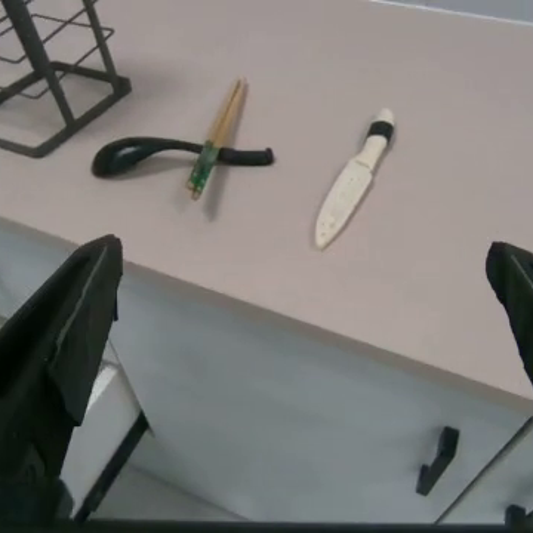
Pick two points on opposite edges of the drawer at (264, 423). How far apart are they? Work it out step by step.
Real size ~ 40.5 cm
Endpoints: (128, 376), (459, 491)
Size in the image = sqrt((459 - 128)**2 + (491 - 376)**2) = 350 px
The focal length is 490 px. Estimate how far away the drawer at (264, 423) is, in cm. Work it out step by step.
Distance = focal length * real size / size in the image = 490 * 40.5 / 350 = 56.7 cm
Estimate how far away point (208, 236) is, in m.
0.412
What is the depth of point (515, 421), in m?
0.367
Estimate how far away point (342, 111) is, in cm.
58.4
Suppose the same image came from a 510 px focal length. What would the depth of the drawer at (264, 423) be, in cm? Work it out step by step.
Distance = focal length * real size / size in the image = 510 * 40.5 / 350 = 59.0 cm
